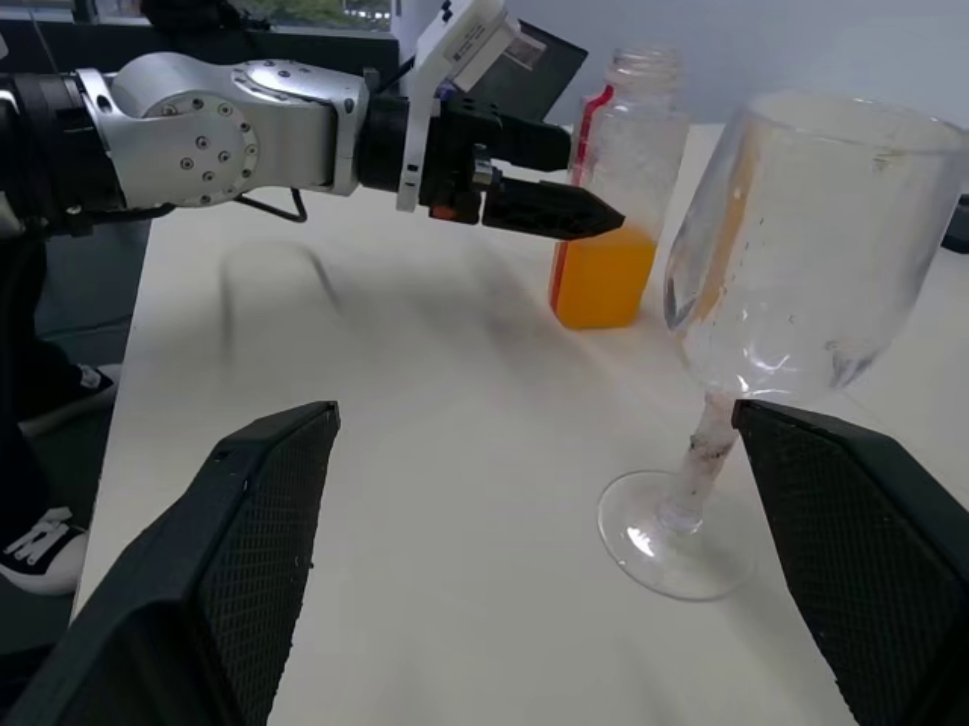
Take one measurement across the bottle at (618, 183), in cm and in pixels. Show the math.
Real size: about 16.7 cm
Edges: (582, 329), (652, 47)
Size in the image = sqrt((652 - 582)^2 + (329 - 47)^2) = 291 px
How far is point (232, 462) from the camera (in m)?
0.073
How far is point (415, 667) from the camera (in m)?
0.212
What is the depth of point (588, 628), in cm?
23.0
